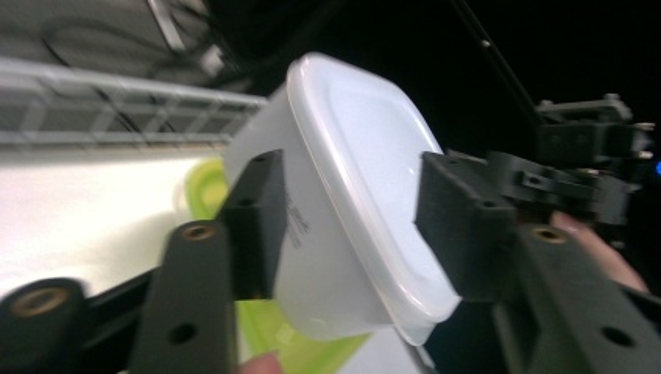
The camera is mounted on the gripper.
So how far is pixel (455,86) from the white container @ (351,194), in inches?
Around 46.1 inches.
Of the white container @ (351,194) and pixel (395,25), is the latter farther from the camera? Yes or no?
Yes.
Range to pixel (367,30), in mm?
Around 1249 millimeters.
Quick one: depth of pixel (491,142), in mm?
Around 1152 millimeters.
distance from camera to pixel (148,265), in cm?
Around 16.7 centimeters.
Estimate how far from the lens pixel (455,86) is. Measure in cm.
Around 116.1 centimeters.
